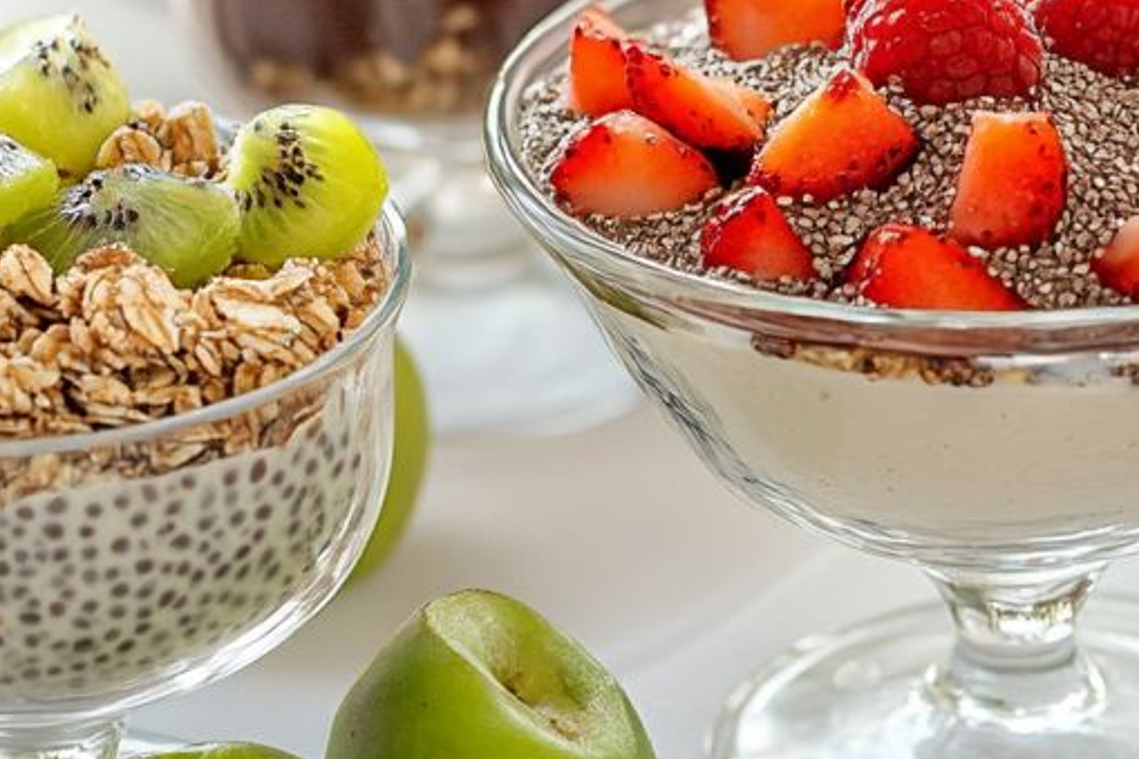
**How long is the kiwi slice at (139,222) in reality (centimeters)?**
I'd guess 2.6 centimeters.

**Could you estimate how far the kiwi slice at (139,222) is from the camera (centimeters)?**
Somewhere near 61.8 centimeters.

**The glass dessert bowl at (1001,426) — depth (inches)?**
Estimated at 23.9 inches.

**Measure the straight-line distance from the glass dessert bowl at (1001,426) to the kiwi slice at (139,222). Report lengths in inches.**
Estimated: 4.0 inches.

